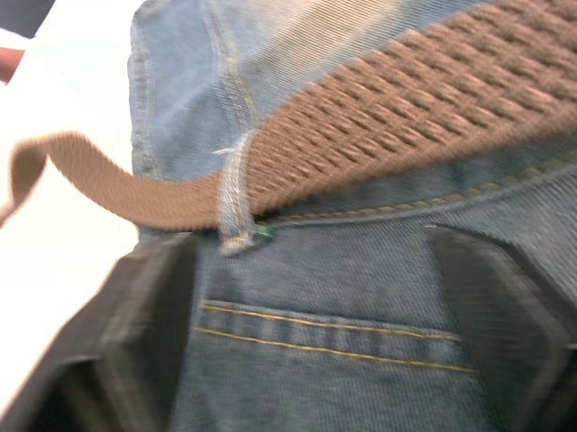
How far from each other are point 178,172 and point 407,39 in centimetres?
12.3

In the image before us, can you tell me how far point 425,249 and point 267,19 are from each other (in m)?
0.146

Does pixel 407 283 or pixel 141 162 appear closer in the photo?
pixel 407 283

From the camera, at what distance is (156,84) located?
22.9cm

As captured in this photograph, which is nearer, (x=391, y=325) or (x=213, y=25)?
(x=391, y=325)

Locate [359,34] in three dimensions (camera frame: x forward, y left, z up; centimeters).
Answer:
(14.1, -2.9, 7.1)

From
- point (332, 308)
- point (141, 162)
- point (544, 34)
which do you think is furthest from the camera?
point (141, 162)

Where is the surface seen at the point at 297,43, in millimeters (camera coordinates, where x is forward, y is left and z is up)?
(163, -5, 78)

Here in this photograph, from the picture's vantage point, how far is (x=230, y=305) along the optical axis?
0.119m

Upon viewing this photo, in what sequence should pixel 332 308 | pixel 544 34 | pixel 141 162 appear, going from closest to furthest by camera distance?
pixel 544 34, pixel 332 308, pixel 141 162

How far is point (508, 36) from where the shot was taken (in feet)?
0.279

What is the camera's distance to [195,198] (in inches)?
5.53

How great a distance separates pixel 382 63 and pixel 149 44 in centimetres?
21.5

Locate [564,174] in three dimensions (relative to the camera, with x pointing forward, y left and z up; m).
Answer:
(0.083, -0.067, 0.009)

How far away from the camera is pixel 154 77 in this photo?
23.3cm

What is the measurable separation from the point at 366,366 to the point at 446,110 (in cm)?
7.2

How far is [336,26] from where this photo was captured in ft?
0.499

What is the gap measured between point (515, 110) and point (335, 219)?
0.181 feet

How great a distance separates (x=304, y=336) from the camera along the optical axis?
0.106m

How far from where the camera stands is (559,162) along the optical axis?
0.083 m

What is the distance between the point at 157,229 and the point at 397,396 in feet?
0.374

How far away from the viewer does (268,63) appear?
0.171m

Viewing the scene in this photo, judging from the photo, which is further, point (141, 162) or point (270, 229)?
point (141, 162)
